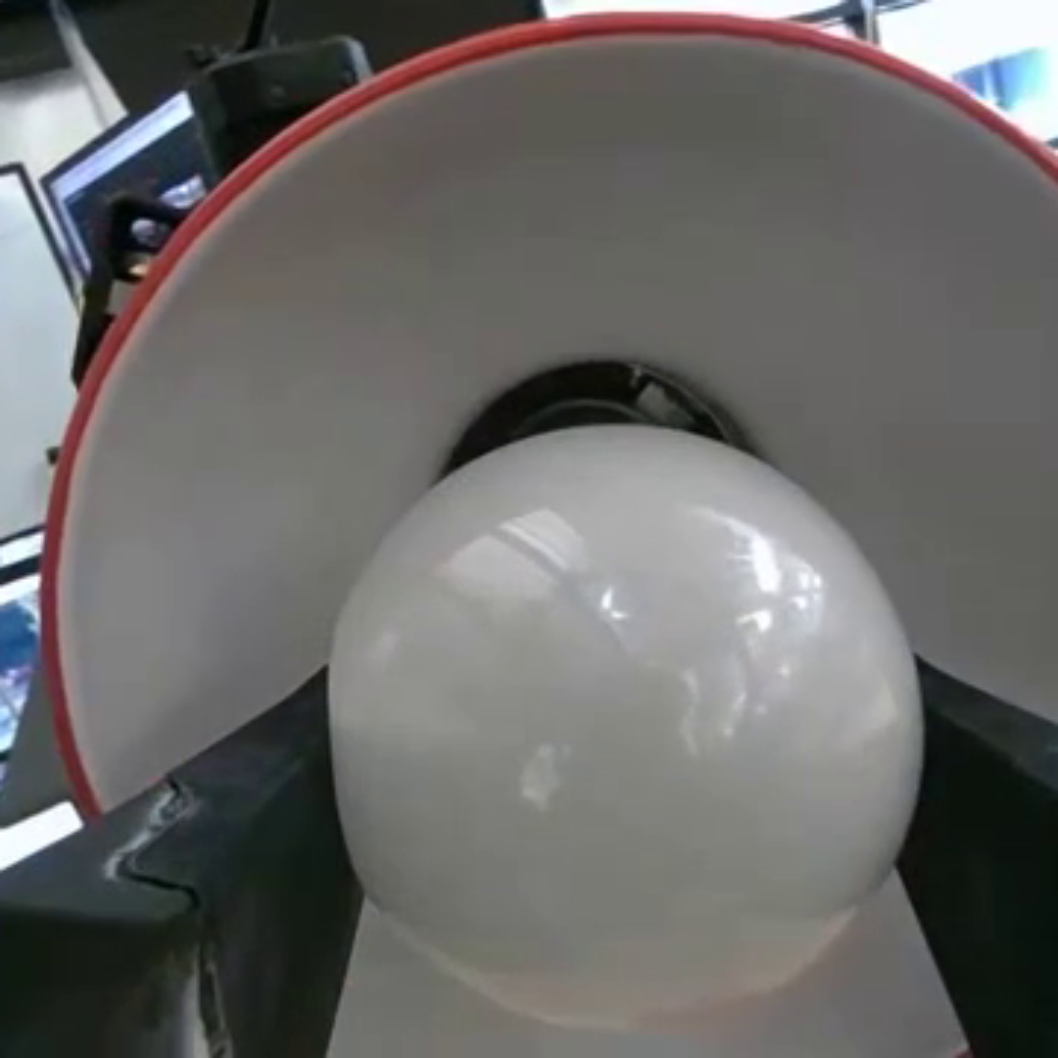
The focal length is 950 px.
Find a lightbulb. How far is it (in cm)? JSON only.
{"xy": [621, 703], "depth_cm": 7.5}
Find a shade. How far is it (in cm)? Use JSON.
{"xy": [462, 265], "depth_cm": 10.4}
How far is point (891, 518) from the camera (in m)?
0.12
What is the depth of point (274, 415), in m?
0.11
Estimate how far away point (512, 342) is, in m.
0.11
